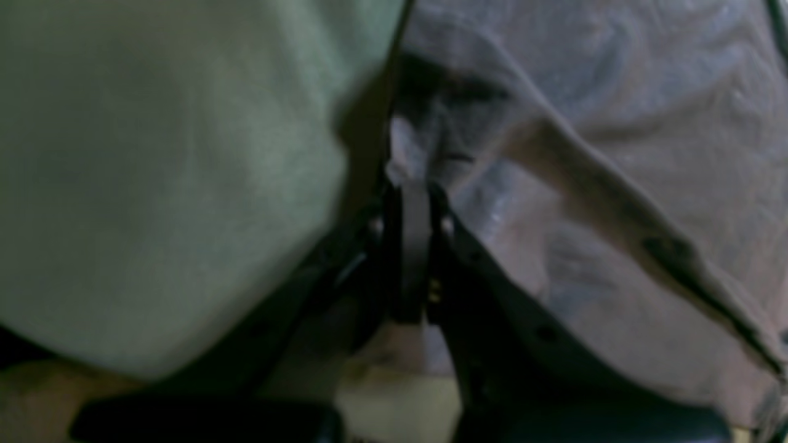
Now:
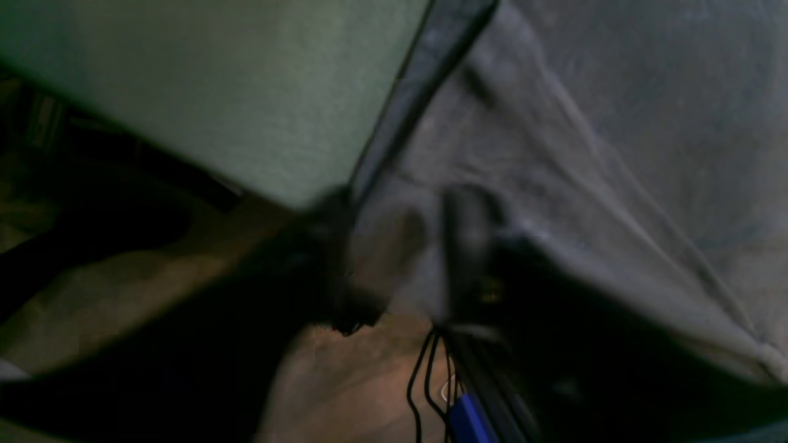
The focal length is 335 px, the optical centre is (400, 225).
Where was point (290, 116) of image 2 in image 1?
[56, 257]
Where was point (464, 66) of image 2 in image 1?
moved
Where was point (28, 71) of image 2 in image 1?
moved
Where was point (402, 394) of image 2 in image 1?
out of view
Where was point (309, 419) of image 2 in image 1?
out of view
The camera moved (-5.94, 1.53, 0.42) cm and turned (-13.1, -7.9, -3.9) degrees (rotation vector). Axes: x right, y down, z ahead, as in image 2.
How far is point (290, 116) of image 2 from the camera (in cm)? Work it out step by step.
In image 1: (56, 257)
Lens distortion: small
Without the rotation = (56, 257) rotated by (13.1, 7.9, 3.9) degrees = (138, 161)
Parallax in x = 138 − 290 = -152 px
Pixels from centre = 138 − 400 = -262 px
Depth = (focal length × move right − pixels from centre × move ahead) / parallax = (335 × (-5.94) − (-262) × 0.42) / (-152) = (-1989.9 − (-110.04)) / (-152) = -1879.86 / (-152) = 12.4 cm
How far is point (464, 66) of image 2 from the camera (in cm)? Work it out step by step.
In image 1: it moved, so can't triangulate
Depth ≈ 11.3 cm
